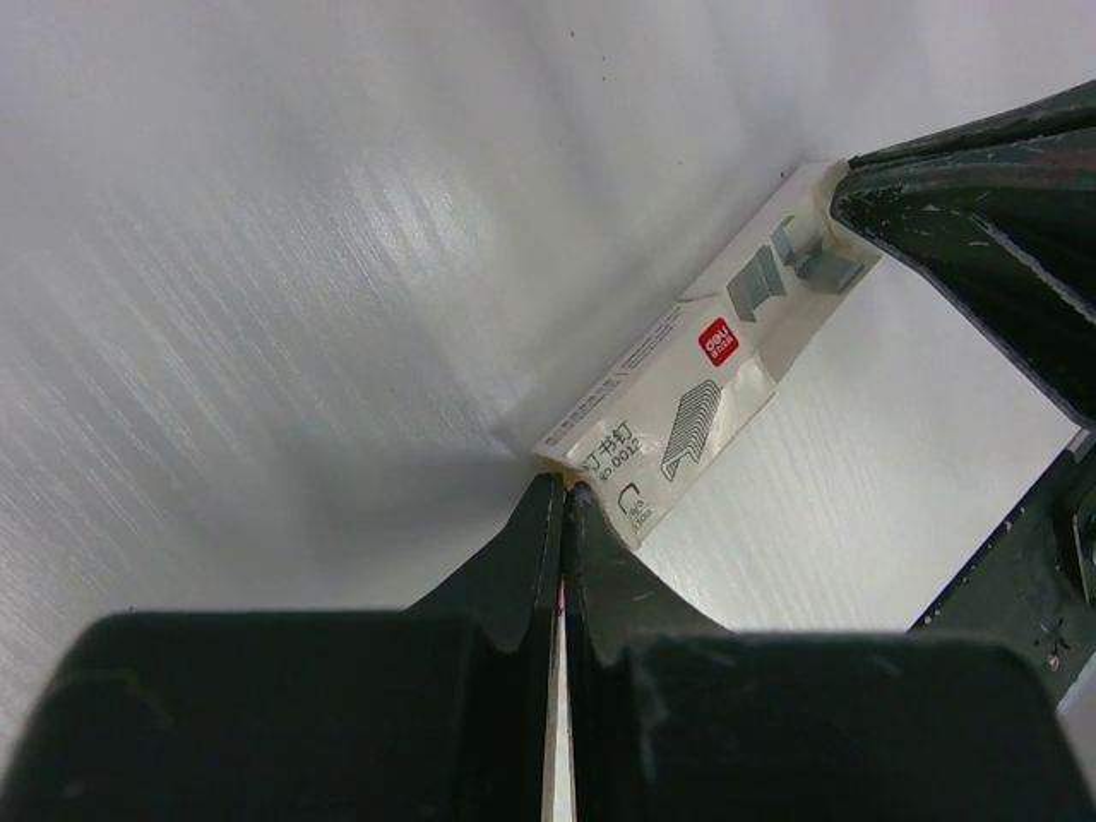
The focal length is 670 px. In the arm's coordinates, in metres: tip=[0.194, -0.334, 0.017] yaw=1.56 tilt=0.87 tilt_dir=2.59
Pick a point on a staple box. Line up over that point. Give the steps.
Staple box: at (677, 411)
Spot straight below the gripper: (553, 494)
Gap right in the picture: about 0.021 m
Gap up in the picture: about 0.019 m
Picture right, in the arm's axes = (cos(yaw), sin(yaw)) = (cos(1.56), sin(1.56)) = (0.011, 1.000)
Picture up, in the arm's axes = (-sin(yaw), cos(yaw)) = (-1.000, 0.011)
Move = gap right * picture right + gap up * picture up = 0.021 * (0.011, 1.000) + 0.019 * (-1.000, 0.011) = (-0.019, 0.021) m
Goal = tip + move = (0.194, -0.334) + (-0.019, 0.021) = (0.175, -0.313) m
Distance to move = sqrt((-0.019)^2 + 0.021^2) = 0.028 m
Lined up before the move (within 0.02 m)? 0.028 >= 0.02, so no
